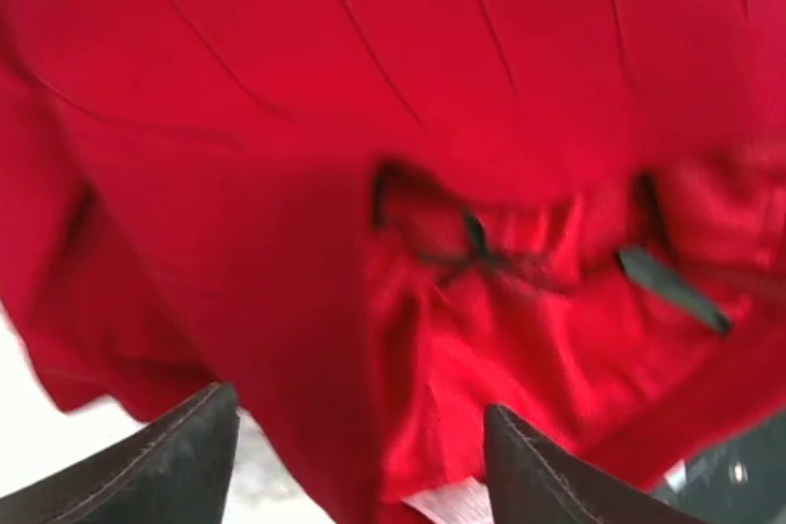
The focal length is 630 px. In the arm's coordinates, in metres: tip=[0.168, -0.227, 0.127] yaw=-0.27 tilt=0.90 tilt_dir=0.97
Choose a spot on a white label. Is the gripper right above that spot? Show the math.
White label: at (460, 505)
Where the gripper would land: (350, 418)
Error right in the image ≈ 0.051 m
Error up in the image ≈ -0.039 m
Image right, in the arm's axes = (cos(yaw), sin(yaw)) = (cos(-0.27), sin(-0.27)) = (0.964, -0.267)
Image up, in the arm's axes = (-sin(yaw), cos(yaw)) = (0.267, 0.964)
Move = error right × image right + error up × image up = 0.051 × (0.964, -0.267) + (-0.039) × (0.267, 0.964) = (0.039, -0.051) m
New position = tip + move = (0.168, -0.227) + (0.039, -0.051) = (0.207, -0.278) m
Distance to move = √(0.039² + (-0.051)²) = 0.064 m
Lined up (within 0.02 m)? 0.064 ≥ 0.02, so no
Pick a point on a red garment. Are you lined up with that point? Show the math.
Red garment: at (149, 76)
Where the gripper would land: (350, 418)
Error right in the image ≈ -0.042 m
Error up in the image ≈ 0.095 m
Image right, in the arm's axes = (cos(yaw), sin(yaw)) = (cos(-0.27), sin(-0.27)) = (0.964, -0.267)
Image up, in the arm's axes = (-sin(yaw), cos(yaw)) = (0.267, 0.964)
Move = error right × image right + error up × image up = -0.042 × (0.964, -0.267) + 0.095 × (0.267, 0.964) = (-0.015, 0.103) m
New position = tip + move = (0.168, -0.227) + (-0.015, 0.103) = (0.153, -0.124) m
Distance to move = √((-0.015)² + 0.103²) = 0.104 m
Lined up (within 0.02 m)? 0.104 ≥ 0.02, so no
